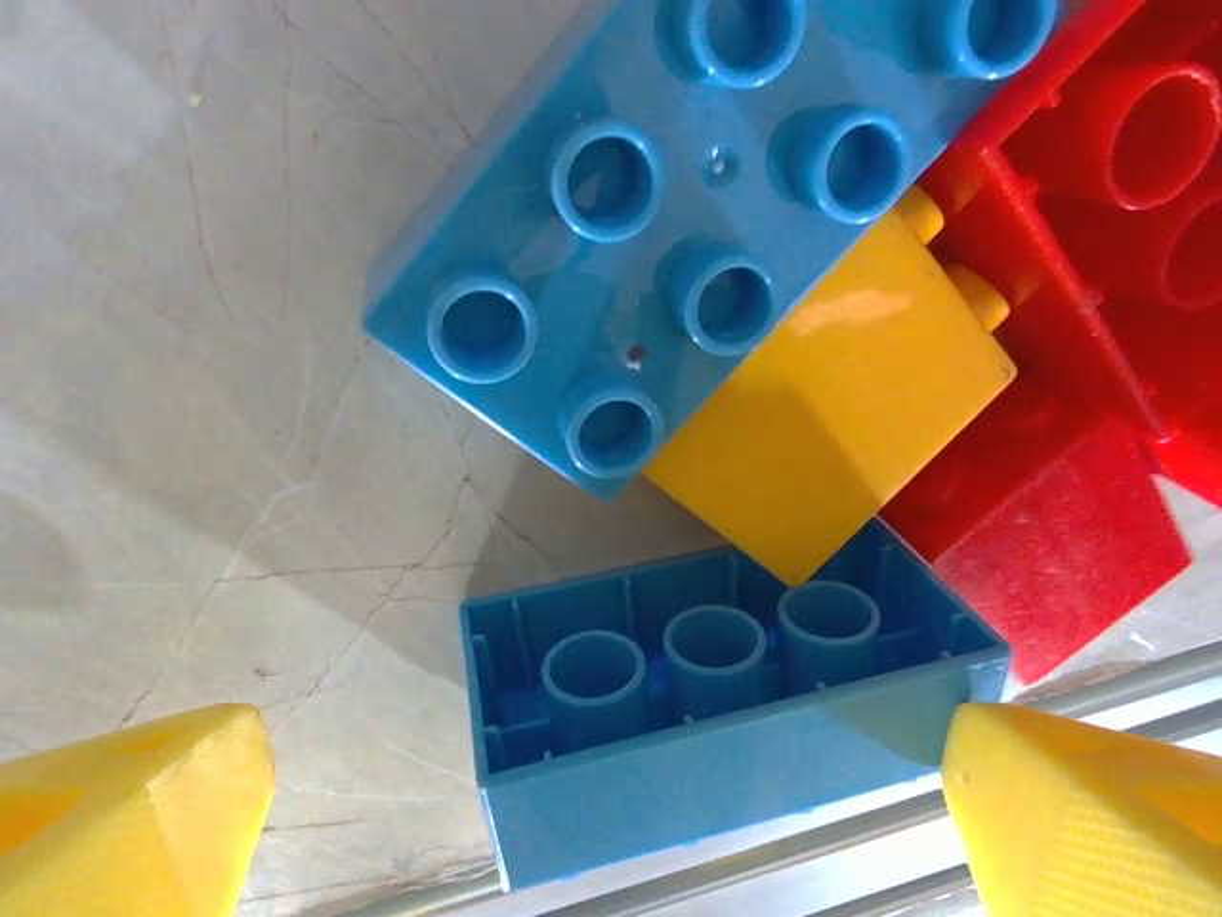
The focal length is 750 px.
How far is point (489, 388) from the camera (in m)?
0.069
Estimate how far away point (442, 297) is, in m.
0.061
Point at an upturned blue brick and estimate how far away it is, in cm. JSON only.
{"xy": [736, 717], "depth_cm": 8.3}
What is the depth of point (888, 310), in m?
0.080
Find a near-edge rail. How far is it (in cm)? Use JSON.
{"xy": [1117, 713], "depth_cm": 15.6}
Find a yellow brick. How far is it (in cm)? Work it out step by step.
Location: (831, 402)
Edge pixels: (716, 530), (969, 276)
Size in pixels = √((969 − 716)² + (530 − 276)²) = 359 px
Actual size ≈ 4.2 cm
Distance from the camera = focal length × actual size ÷ size in pixels = 750 × 4.2 ÷ 359 = 8.8 cm
